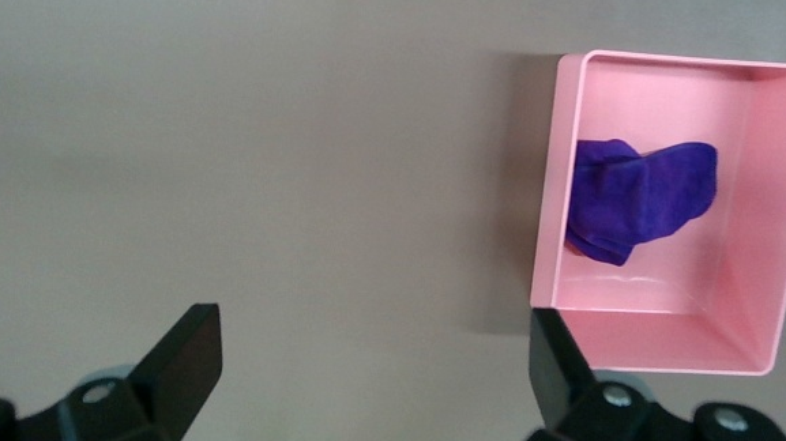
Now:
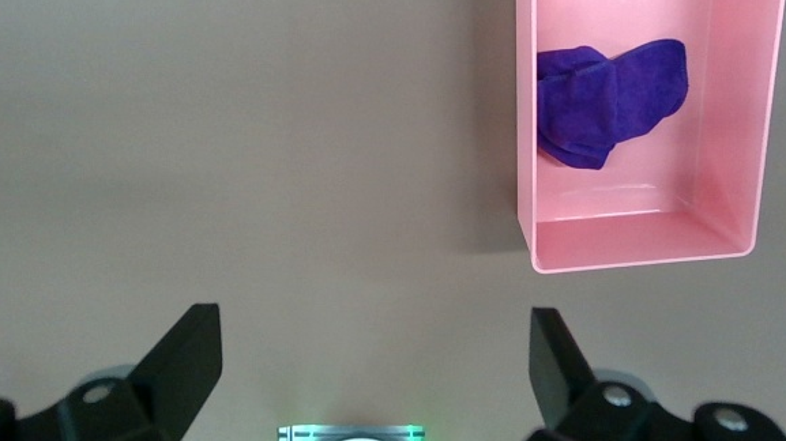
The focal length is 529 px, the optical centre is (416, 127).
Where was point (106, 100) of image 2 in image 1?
[134, 133]
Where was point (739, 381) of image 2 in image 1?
out of view
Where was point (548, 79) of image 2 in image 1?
[579, 169]
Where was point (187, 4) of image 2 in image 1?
[230, 50]
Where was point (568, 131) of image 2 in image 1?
[594, 223]
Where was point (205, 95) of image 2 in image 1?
[233, 142]
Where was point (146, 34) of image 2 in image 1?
[184, 74]
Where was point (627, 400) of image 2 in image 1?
on the gripper
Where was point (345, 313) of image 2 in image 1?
[341, 379]
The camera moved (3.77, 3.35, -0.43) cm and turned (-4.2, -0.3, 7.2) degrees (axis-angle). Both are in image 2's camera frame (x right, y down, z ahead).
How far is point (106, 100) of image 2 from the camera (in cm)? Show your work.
Same point in image 1: (134, 133)
Lens distortion: small
Without the rotation = (134, 133) rotated by (4.2, 0.3, -7.2) degrees = (138, 129)
Disparity in x = 138 - 106 = 32 px
Pixels from centre = 138 - 416 = -278 px
Depth = (focal length * move right - pixels from centre * move ahead) / disparity = (529 * 3.77 - (-278) * (-0.43)) / 32 = (1994.33 - 119.54) / 32 = 1874.79 / 32 = 58.6 cm
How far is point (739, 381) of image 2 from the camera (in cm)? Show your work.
Same point in image 1: out of view, so can't triangulate
Estimated depth ~ 72.1 cm
